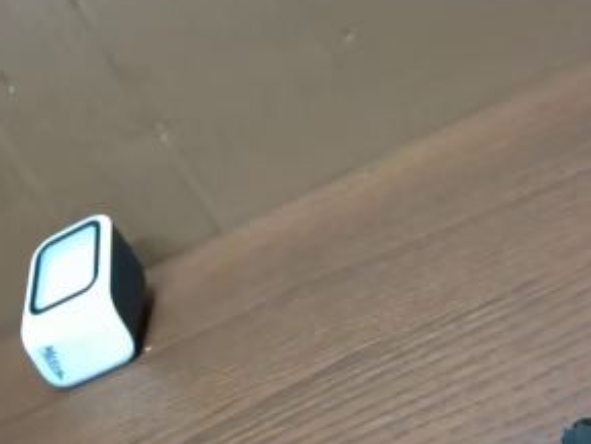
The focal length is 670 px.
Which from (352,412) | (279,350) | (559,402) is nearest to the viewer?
(559,402)

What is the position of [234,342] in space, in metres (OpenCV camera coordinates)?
(-0.045, 0.088, 0.485)

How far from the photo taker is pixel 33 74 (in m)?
0.590

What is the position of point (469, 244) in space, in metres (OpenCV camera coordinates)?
(0.114, 0.015, 0.448)

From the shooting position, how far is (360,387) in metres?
0.385

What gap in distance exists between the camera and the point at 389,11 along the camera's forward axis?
1.855 ft

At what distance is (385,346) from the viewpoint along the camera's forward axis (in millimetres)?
404

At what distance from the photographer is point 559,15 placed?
0.567 metres

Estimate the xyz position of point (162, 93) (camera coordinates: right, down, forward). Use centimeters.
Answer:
(-12.2, -11.8, 59.9)

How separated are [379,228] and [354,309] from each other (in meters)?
0.093

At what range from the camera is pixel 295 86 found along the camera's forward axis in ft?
1.953

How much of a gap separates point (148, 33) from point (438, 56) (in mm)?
255

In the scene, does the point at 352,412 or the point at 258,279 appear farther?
the point at 258,279

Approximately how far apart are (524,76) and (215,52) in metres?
0.271

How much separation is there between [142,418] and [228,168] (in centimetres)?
25.8

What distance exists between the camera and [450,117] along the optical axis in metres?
0.607

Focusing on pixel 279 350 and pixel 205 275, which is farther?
pixel 205 275

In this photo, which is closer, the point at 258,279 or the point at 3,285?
the point at 258,279

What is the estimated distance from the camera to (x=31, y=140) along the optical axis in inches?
24.44

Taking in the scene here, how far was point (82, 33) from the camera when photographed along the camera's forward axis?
573 mm

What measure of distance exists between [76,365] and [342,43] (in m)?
0.352

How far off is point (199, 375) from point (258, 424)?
0.087 meters

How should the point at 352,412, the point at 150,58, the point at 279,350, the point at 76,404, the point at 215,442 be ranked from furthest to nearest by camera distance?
the point at 150,58
the point at 76,404
the point at 279,350
the point at 215,442
the point at 352,412
